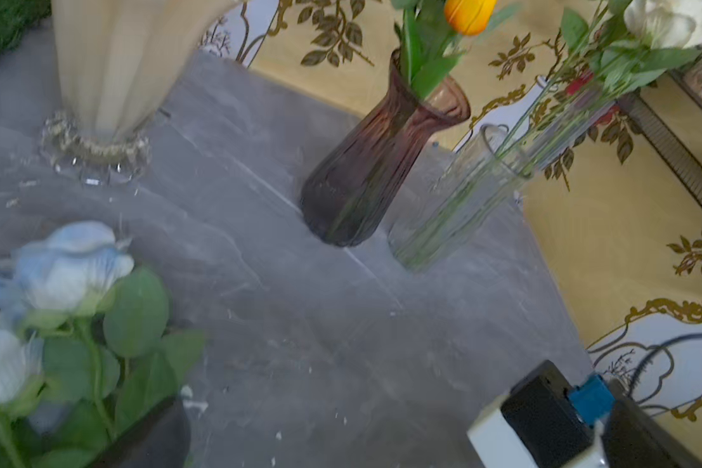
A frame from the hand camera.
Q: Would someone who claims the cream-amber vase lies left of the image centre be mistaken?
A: No
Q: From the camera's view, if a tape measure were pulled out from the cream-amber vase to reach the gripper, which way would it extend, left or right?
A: Right
